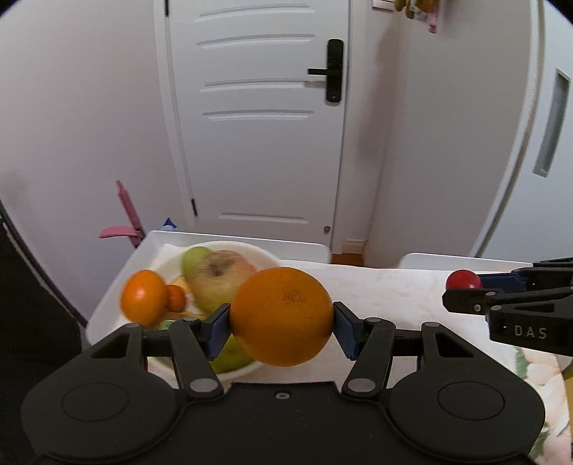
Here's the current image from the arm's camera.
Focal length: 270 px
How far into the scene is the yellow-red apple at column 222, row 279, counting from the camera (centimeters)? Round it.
Roughly 26 centimetres.

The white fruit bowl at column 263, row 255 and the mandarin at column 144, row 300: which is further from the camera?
The white fruit bowl.

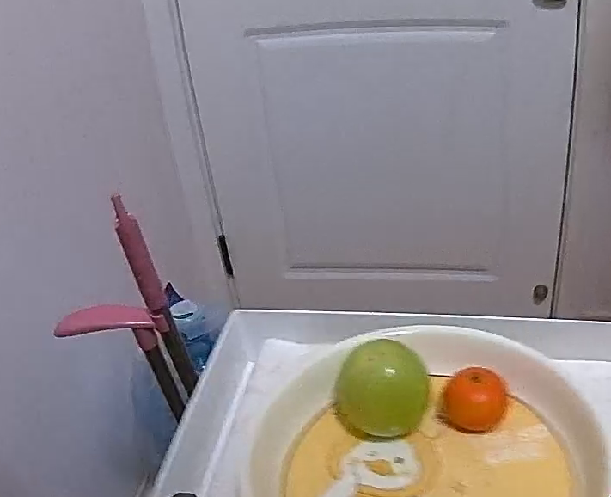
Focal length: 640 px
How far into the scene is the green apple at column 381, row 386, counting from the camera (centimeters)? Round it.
Roughly 34 centimetres.

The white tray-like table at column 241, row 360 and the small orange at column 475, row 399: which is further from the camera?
The white tray-like table.

